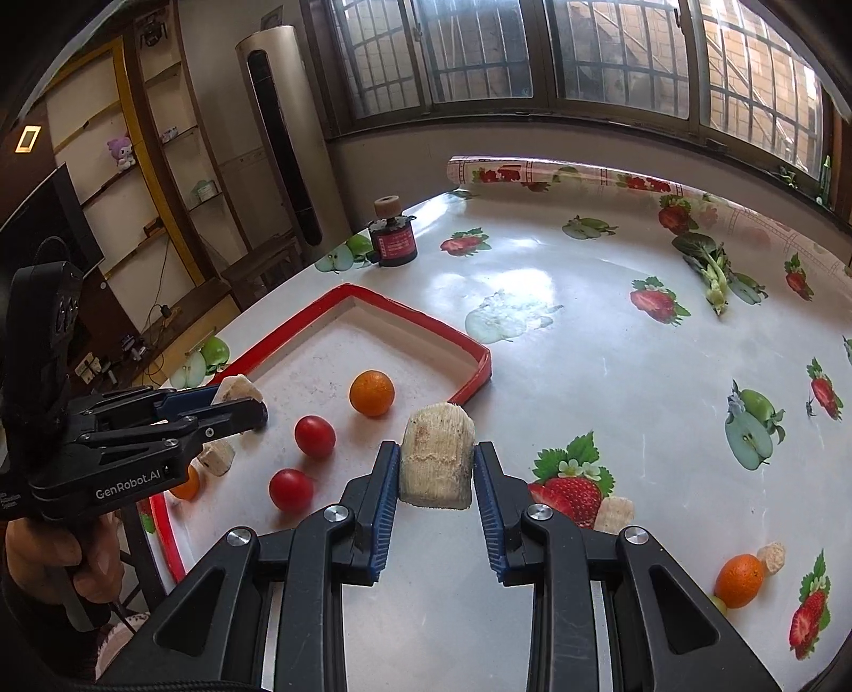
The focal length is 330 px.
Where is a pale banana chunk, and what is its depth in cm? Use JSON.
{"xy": [436, 467], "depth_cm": 11.4}
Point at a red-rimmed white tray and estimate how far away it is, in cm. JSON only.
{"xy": [306, 366], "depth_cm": 31.1}
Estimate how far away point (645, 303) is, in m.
0.298
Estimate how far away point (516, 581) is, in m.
0.063
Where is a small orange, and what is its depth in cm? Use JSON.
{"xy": [371, 393], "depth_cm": 23.7}
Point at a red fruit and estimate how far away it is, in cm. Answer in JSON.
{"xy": [584, 496], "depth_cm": 18.5}
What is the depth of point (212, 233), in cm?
154.9
